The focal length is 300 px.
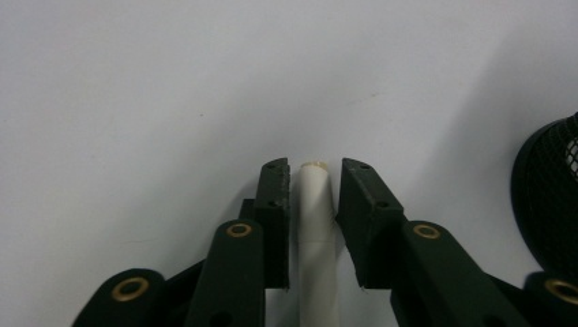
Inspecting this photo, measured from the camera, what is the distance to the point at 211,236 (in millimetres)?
109

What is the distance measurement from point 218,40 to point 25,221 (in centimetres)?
10.8

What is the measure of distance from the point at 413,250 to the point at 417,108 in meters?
0.084

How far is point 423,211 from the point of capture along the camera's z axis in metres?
0.114

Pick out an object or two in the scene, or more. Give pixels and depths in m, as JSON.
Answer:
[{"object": "thin white stick", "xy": [314, 205], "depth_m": 0.093}]

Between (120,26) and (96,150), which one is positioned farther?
(120,26)

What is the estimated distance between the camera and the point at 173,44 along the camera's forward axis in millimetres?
139

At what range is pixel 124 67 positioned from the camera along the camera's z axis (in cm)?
13.4

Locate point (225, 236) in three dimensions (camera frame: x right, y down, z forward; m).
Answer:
(-0.015, 0.017, 0.068)

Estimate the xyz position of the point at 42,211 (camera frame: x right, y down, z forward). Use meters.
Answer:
(-0.093, 0.018, 0.111)

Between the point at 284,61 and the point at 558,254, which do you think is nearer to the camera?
the point at 558,254

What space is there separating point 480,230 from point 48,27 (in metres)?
0.211

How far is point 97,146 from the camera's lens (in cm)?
12.0

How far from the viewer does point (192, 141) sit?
122 millimetres

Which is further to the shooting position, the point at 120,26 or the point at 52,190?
the point at 120,26

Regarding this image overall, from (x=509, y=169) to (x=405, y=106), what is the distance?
49 millimetres

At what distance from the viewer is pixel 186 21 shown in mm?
143

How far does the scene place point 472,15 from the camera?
149 millimetres
